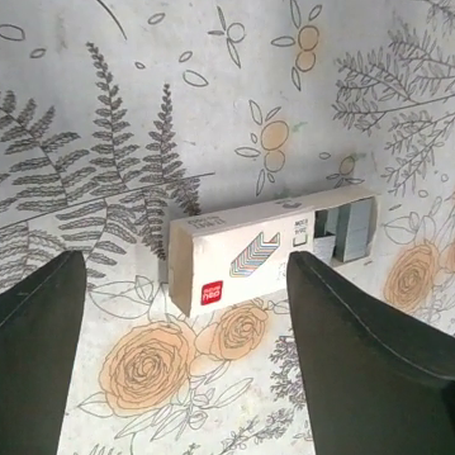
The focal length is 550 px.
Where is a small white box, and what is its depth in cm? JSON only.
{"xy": [232, 245], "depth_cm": 18.5}
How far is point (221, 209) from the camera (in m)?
0.200
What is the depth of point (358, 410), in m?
0.089
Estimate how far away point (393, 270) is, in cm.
26.7
